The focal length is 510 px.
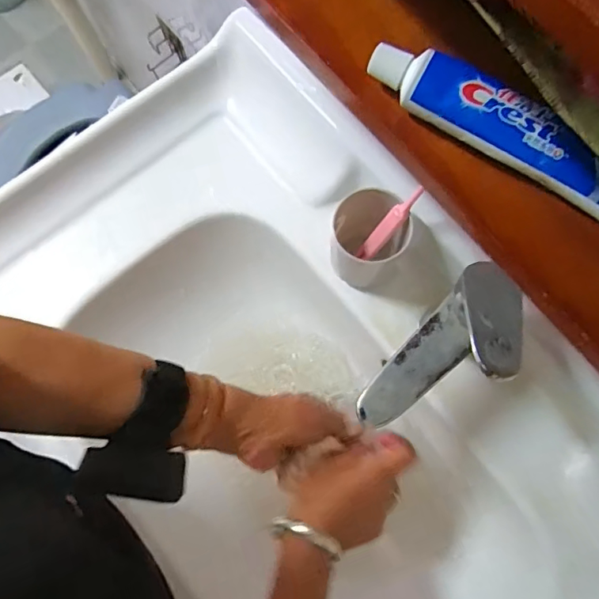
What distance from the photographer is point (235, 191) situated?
0.585 m

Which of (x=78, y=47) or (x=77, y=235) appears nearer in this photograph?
(x=77, y=235)

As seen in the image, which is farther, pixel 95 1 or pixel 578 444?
pixel 95 1

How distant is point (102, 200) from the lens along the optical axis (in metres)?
0.574

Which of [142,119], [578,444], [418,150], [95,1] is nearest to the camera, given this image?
[418,150]

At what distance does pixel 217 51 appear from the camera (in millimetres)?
567

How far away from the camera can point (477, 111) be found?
23.0cm

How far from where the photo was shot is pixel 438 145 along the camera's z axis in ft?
0.813

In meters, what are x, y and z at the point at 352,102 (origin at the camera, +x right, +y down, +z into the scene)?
(0.027, -0.100, 0.261)

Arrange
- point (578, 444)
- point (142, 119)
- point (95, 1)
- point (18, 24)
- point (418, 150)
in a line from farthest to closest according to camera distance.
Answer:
1. point (18, 24)
2. point (95, 1)
3. point (142, 119)
4. point (578, 444)
5. point (418, 150)

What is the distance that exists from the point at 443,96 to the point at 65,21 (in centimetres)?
161.6

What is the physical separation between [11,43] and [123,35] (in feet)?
1.368

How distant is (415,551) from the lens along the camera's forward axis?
1.888ft

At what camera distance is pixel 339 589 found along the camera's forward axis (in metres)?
0.581

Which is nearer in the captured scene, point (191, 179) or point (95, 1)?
point (191, 179)

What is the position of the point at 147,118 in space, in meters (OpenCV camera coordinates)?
(-0.166, -0.199, 0.569)

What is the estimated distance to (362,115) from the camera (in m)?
0.259

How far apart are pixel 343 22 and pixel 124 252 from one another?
393 millimetres

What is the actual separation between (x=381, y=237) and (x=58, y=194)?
13.63 inches

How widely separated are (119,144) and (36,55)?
1307 millimetres

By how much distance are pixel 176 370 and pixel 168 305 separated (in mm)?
232

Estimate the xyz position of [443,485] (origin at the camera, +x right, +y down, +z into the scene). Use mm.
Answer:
(168, 217, 595)

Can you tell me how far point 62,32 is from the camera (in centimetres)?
153.0
